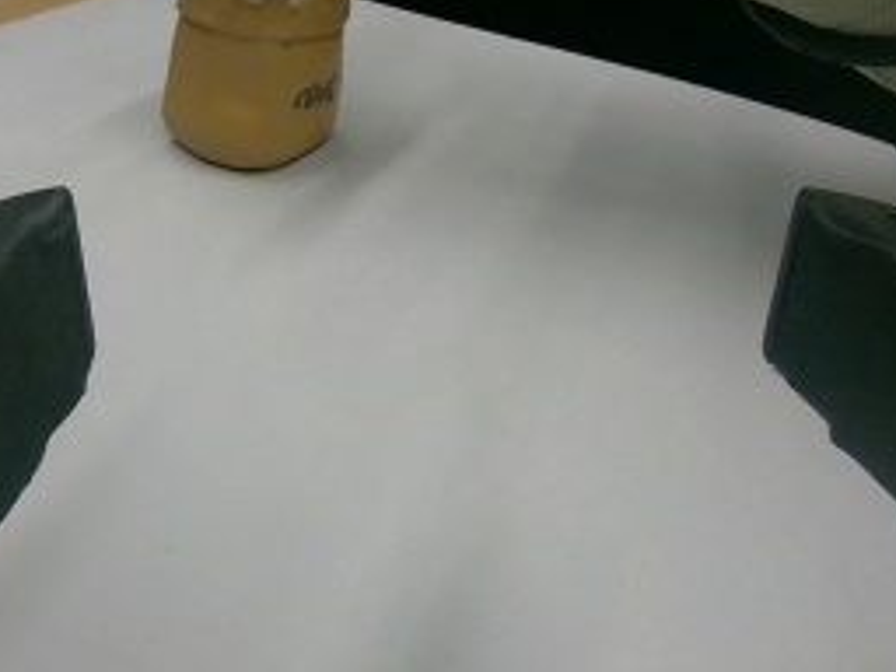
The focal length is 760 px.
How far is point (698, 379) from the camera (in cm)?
26.3
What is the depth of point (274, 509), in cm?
19.7
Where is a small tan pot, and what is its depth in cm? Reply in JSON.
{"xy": [257, 50], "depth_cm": 31.1}
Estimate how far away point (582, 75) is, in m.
0.51
